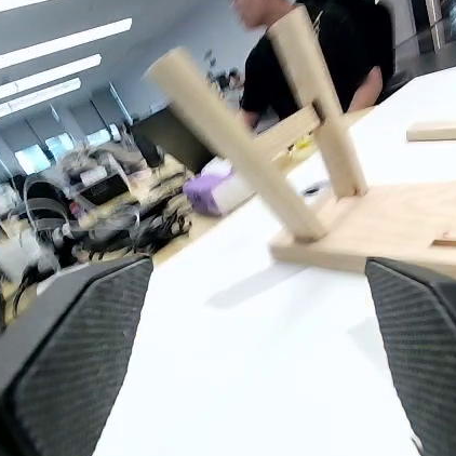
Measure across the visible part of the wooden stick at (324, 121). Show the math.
True size ≈ 19.7 cm
Opposite edges: (286, 16), (352, 196)
Size in the image = √((352 − 286)² + (196 − 16)²) = 192 px
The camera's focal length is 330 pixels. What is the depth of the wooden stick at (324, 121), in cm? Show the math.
Distance = focal length × true size / size in the image = 330 × 19.7 / 192 = 33.9 cm
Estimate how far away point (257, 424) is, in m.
0.223
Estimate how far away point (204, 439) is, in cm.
22.8
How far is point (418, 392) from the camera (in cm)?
7.3
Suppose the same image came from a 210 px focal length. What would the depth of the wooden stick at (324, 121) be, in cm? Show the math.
Distance = focal length × true size / size in the image = 210 × 19.7 / 192 = 21.5 cm
